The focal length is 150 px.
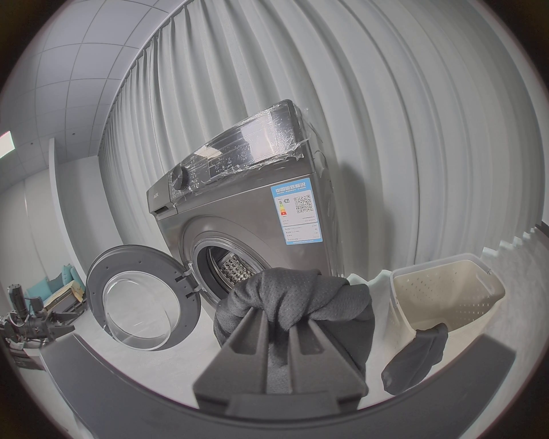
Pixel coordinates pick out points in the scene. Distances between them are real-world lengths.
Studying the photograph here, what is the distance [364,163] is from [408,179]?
0.243 meters

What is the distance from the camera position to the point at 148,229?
5.279 ft

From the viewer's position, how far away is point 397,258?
720 mm

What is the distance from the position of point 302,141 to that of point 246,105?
0.833 metres

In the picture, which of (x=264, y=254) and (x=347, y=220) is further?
(x=347, y=220)

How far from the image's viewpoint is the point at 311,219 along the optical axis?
9.54 inches

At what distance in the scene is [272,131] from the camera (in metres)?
0.211

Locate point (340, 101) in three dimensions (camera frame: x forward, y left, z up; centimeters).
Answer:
(54.8, -30.8, 55.4)

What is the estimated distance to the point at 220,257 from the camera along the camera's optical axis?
0.594m

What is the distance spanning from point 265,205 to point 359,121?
26.16 inches

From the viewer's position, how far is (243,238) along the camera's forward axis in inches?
13.02

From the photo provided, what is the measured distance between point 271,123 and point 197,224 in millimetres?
321

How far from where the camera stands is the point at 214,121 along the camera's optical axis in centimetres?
83.3

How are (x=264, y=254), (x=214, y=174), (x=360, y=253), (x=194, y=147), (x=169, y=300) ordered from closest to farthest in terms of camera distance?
1. (x=214, y=174)
2. (x=264, y=254)
3. (x=169, y=300)
4. (x=360, y=253)
5. (x=194, y=147)

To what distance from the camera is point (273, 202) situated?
0.257 meters

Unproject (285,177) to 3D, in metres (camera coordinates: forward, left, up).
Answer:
(0.234, -0.016, 0.067)

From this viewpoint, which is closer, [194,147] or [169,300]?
[169,300]

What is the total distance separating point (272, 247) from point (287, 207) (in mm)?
95

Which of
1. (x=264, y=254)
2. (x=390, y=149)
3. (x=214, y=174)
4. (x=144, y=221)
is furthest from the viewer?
(x=144, y=221)

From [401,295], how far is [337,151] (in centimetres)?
70.4

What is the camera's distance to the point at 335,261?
0.275m

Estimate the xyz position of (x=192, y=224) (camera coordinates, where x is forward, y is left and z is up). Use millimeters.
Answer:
(399, 240, -16)
